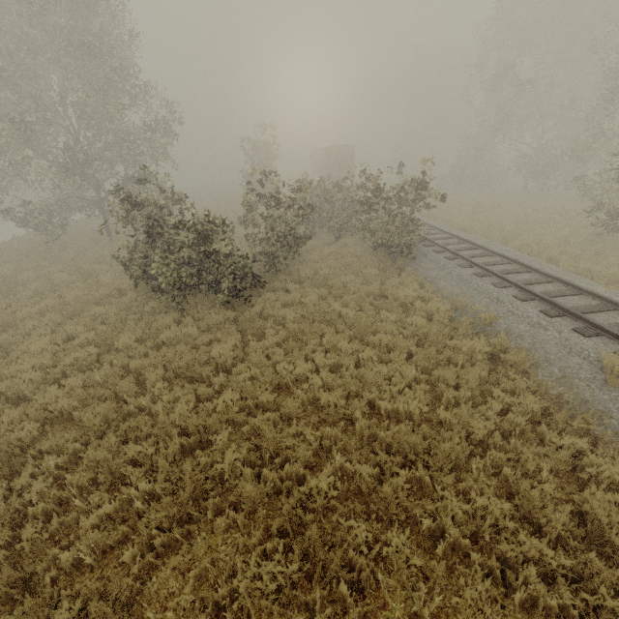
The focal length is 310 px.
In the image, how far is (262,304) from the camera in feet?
35.7

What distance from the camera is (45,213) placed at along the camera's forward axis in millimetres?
18359

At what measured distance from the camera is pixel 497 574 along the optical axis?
3873mm

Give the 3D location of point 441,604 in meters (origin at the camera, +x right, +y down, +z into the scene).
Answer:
(1.56, 3.48, 3.65)

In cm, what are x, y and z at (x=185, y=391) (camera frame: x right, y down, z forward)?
(-286, 188, 711)

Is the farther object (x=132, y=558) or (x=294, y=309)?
(x=294, y=309)

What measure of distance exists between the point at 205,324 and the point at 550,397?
8799 millimetres

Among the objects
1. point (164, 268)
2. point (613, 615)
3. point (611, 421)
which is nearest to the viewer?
point (613, 615)

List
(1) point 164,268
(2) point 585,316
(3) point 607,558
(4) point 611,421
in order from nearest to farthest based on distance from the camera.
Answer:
1. (3) point 607,558
2. (4) point 611,421
3. (2) point 585,316
4. (1) point 164,268

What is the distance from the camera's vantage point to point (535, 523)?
4461 mm

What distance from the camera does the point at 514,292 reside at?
9875 millimetres

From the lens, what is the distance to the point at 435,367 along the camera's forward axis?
766 cm

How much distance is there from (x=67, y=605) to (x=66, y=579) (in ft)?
2.81

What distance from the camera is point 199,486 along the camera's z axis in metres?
5.09

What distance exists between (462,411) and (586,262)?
10774 millimetres

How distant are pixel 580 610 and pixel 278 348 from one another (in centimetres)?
665

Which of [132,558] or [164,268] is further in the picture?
[164,268]

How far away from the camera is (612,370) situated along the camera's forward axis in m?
6.47

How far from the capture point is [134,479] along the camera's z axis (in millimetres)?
5230

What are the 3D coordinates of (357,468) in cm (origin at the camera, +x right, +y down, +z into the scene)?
(80, 265, 515)

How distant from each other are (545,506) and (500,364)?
11.5 ft

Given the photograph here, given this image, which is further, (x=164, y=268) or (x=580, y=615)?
(x=164, y=268)

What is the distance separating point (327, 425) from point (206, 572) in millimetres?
3003
